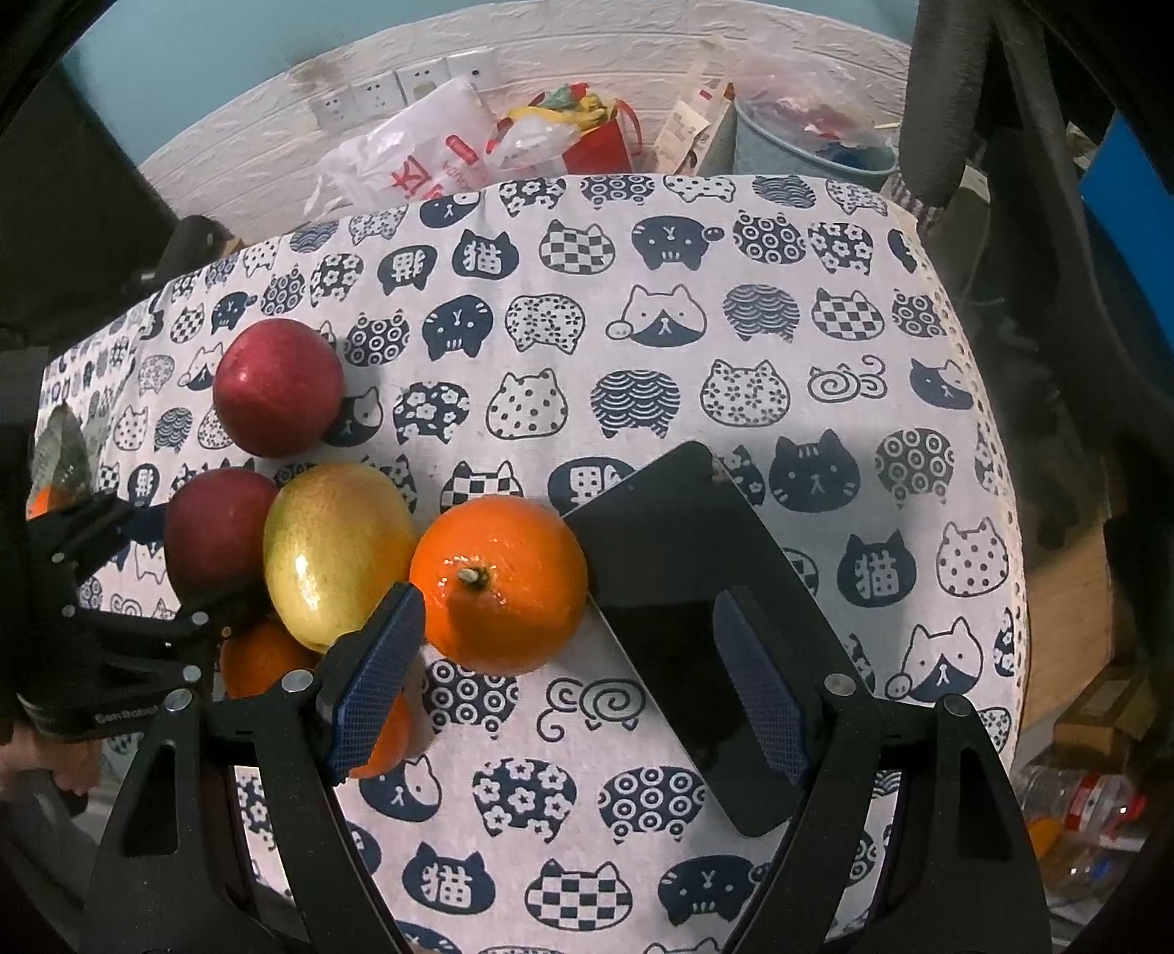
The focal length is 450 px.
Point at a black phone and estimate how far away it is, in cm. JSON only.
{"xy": [674, 534], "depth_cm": 17.6}
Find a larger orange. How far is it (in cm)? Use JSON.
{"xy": [499, 568], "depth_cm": 13.6}
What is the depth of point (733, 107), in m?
0.43
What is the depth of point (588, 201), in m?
0.22
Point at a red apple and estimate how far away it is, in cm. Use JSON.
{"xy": [279, 379], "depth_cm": 16.8}
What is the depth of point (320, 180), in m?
0.54
